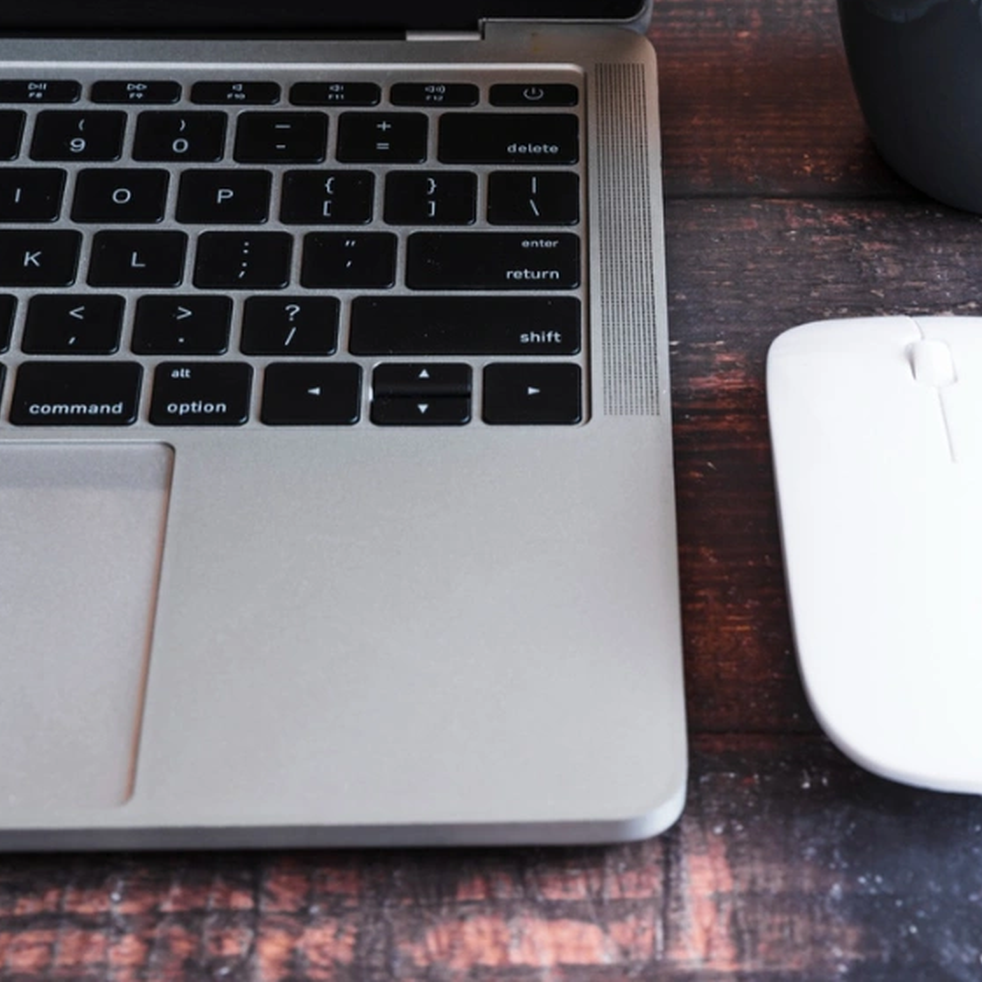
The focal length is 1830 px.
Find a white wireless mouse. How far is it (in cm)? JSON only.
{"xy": [958, 550], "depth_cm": 28.7}
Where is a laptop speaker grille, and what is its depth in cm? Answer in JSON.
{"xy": [625, 245], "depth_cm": 33.4}
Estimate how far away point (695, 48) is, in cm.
38.9
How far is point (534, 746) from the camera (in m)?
0.277
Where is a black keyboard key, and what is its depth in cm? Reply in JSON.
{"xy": [464, 324], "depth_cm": 32.2}
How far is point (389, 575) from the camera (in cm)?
29.4
